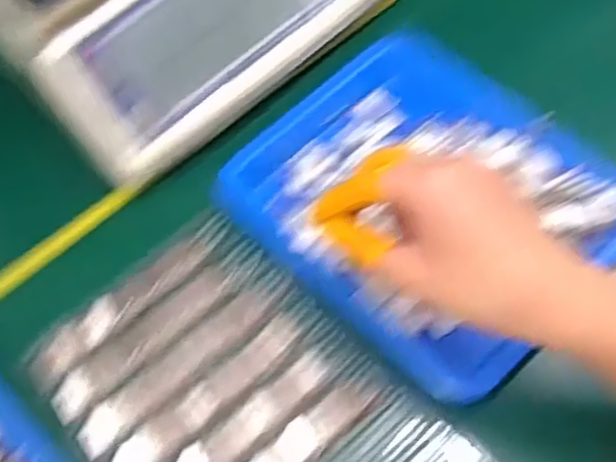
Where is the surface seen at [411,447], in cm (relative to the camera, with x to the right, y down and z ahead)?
(5.6, 11.9, 38.5)

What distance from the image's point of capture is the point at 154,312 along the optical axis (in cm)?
43.5

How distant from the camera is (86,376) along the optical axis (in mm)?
415

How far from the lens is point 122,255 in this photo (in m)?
0.463

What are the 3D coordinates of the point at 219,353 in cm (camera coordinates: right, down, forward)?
(-5.2, 7.2, 41.1)

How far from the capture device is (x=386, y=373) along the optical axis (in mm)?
402

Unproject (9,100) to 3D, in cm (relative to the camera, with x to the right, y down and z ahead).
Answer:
(-24.7, -10.7, 59.1)

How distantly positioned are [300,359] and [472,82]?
22.4 centimetres

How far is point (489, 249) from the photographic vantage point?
0.327 meters

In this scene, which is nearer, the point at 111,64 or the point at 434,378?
the point at 434,378

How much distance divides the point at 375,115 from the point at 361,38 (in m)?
0.100

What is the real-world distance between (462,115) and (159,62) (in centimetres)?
20.2

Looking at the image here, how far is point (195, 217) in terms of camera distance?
472 mm

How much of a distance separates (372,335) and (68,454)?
18.3 cm

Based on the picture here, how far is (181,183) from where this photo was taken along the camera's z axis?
0.485 m

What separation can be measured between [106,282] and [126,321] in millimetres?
34

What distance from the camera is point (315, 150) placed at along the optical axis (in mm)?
489

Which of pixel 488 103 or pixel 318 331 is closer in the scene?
pixel 318 331

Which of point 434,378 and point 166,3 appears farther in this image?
point 166,3

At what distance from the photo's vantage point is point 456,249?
330 mm

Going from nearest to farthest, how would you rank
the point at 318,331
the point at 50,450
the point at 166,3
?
1. the point at 50,450
2. the point at 318,331
3. the point at 166,3

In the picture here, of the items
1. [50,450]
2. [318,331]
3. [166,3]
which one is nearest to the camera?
[50,450]

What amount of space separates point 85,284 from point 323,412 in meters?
0.175
